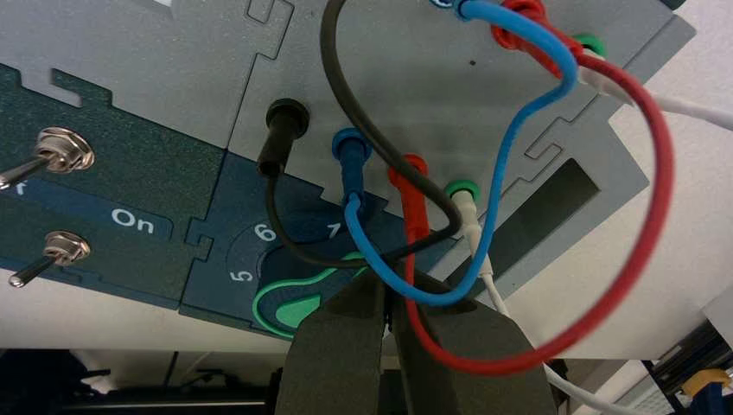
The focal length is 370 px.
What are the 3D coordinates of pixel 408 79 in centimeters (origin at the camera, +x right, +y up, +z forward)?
(1.3, 3.8, 11.2)

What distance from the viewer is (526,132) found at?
12.3cm

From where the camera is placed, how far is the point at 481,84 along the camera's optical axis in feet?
0.370

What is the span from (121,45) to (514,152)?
0.420 feet

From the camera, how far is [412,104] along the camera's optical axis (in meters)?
0.117

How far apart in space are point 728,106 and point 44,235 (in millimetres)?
355

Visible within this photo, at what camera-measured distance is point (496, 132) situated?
0.405 feet

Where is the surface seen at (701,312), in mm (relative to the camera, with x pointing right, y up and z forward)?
(323, -103, 350)

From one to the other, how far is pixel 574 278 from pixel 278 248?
0.269 meters

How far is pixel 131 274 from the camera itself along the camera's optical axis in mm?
170

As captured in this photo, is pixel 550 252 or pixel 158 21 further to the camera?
pixel 550 252

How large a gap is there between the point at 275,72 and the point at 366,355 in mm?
84

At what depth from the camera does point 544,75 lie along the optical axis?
0.111 meters

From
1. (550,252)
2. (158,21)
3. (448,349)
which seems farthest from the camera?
(550,252)

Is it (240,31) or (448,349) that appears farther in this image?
(240,31)

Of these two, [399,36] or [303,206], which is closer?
[399,36]

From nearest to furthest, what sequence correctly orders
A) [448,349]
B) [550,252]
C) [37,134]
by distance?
1. [448,349]
2. [37,134]
3. [550,252]

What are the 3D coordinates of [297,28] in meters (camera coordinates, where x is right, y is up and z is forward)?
(-0.019, 0.050, 0.103)

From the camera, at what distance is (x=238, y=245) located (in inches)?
6.20

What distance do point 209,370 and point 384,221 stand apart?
1.696 feet

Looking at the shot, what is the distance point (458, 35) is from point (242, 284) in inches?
5.46

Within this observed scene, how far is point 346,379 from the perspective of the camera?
69 mm

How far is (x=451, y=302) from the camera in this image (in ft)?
0.289
